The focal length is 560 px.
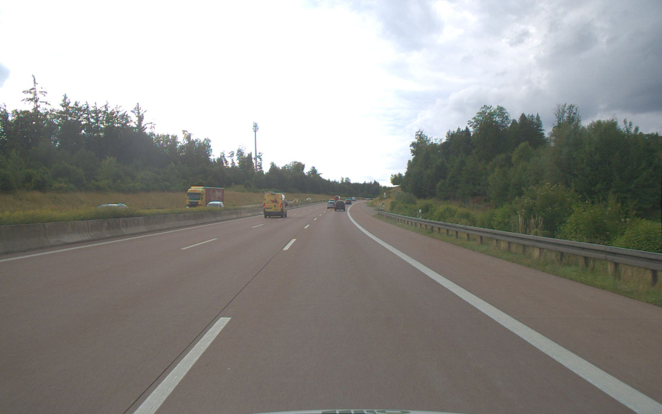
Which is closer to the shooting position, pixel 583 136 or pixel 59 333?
pixel 59 333

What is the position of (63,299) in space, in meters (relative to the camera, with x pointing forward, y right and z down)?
(8.81, -4.32, 1.45)

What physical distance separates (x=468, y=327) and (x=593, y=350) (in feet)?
4.91

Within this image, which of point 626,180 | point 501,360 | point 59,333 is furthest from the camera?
point 626,180

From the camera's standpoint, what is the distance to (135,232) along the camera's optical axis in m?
27.7

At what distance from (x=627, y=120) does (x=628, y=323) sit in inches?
2639

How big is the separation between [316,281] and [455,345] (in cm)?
533

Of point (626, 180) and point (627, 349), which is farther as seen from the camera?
point (626, 180)

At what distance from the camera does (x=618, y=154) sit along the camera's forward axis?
209ft

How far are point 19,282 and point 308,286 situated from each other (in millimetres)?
5596

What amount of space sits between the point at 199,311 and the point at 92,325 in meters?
1.48

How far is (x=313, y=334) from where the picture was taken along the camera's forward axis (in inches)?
262

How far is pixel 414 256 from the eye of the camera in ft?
55.7

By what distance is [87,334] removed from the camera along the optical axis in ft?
21.4

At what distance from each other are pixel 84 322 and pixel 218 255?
31.1 feet

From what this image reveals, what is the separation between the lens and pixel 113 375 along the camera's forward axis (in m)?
4.96

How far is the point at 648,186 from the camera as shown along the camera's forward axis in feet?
226

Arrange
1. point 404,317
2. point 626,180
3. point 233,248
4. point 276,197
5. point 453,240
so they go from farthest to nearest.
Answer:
point 626,180
point 276,197
point 453,240
point 233,248
point 404,317

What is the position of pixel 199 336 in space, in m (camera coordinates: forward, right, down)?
(6.43, -1.59, 1.46)

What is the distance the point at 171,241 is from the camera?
22.5 m

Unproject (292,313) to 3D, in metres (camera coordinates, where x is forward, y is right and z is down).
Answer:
(7.93, -0.63, 1.49)

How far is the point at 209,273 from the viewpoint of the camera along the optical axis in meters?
12.5

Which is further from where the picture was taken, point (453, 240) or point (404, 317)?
point (453, 240)
